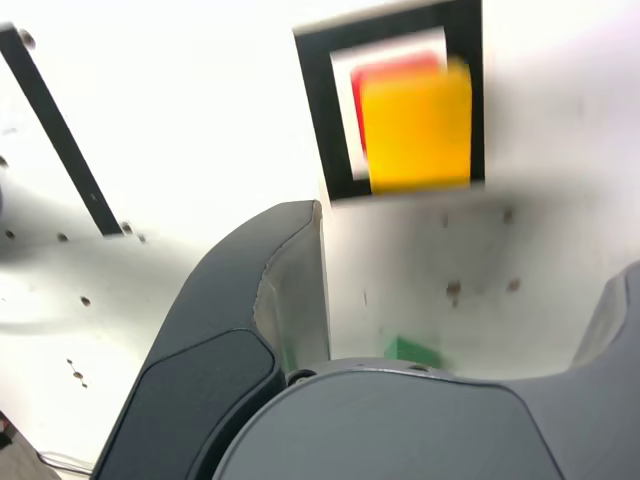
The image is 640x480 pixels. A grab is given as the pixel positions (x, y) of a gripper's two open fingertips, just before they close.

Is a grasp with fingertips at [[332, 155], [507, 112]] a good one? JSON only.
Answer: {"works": true}

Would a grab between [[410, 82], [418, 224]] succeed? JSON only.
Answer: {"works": false, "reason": "finger_hits_object"}

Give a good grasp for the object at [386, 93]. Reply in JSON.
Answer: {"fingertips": [[346, 130], [486, 112]]}

